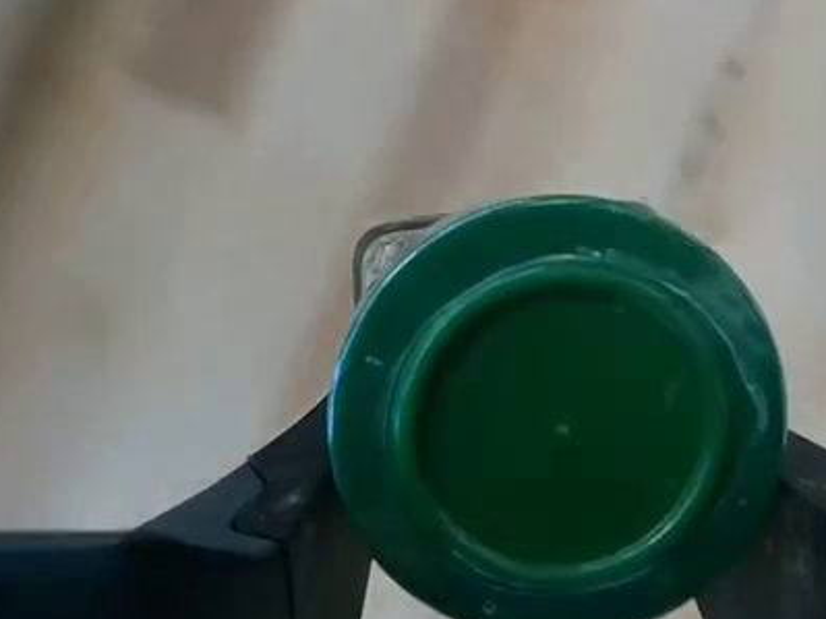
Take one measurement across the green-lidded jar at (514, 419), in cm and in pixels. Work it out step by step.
Physical size ≈ 4.8 cm
Opposite edges: (330, 419), (783, 419)
Apparent size = 783 - 330 = 453 px
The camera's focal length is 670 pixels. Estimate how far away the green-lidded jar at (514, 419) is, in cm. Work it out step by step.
Distance = focal length · physical size / apparent size = 670 · 4.8 / 453 = 7.1 cm
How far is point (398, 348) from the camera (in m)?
0.071
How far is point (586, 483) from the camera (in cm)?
7.1
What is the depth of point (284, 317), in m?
0.250
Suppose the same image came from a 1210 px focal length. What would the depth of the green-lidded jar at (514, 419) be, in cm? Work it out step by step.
Distance = focal length · physical size / apparent size = 1210 · 4.8 / 453 = 12.8 cm
